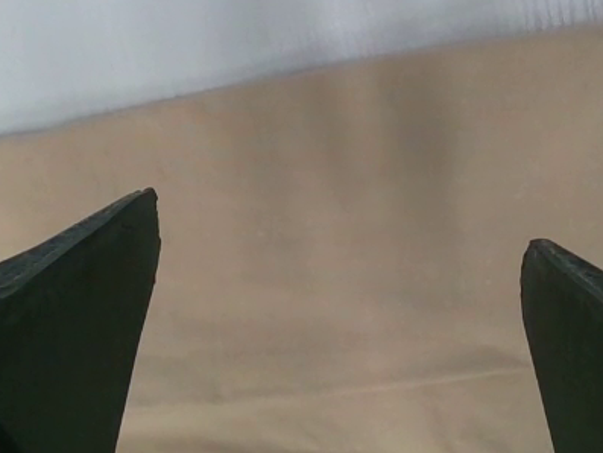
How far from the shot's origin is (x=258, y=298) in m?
0.27

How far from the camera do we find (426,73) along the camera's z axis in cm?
23.6

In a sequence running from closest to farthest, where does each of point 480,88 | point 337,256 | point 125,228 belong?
point 125,228 < point 480,88 < point 337,256

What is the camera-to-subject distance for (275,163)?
254 mm

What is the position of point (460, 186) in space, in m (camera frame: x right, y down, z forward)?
(0.060, -0.015, 0.244)

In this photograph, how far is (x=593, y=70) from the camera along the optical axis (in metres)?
0.23

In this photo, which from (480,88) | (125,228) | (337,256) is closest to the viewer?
(125,228)

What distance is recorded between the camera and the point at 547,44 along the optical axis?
0.741ft

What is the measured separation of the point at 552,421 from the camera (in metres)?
0.13

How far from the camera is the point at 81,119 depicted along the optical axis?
0.26 m

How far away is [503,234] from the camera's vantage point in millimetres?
245

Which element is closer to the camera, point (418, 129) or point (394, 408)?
point (418, 129)

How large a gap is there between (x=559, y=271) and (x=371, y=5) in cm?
14.6

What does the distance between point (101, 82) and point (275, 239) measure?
0.09 m

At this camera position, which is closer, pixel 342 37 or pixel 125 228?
pixel 125 228

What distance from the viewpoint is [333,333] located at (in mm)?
267

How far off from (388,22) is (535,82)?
2.28 inches

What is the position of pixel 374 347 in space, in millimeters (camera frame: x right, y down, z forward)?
(30, 48, 265)

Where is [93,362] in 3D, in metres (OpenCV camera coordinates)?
(-0.036, 0.024, 0.120)

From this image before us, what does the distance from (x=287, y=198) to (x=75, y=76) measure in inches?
3.79

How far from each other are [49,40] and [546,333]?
0.22m

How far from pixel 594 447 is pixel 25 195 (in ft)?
0.78

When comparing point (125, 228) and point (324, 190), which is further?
point (324, 190)
